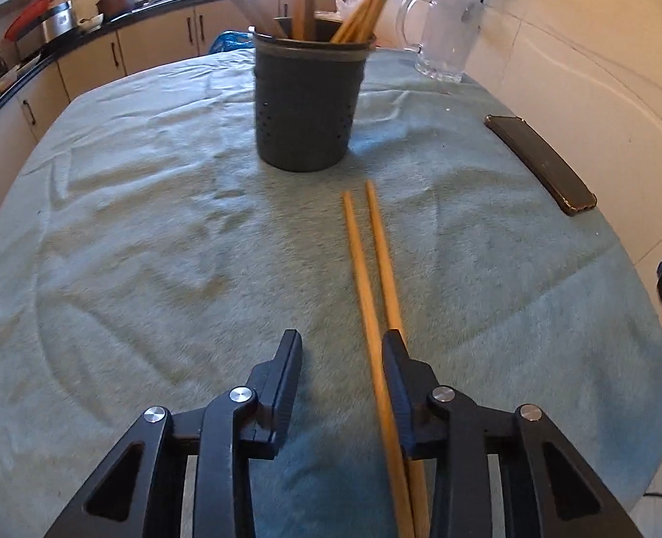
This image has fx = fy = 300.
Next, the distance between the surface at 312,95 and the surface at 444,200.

around 4.8 inches

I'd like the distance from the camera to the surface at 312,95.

around 6.1 inches

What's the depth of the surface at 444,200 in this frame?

around 8.1 inches

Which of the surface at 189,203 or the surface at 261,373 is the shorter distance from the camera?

the surface at 261,373

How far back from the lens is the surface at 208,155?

around 8.3 inches

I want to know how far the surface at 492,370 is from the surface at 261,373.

around 4.9 inches

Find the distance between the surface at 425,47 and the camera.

around 13.2 inches

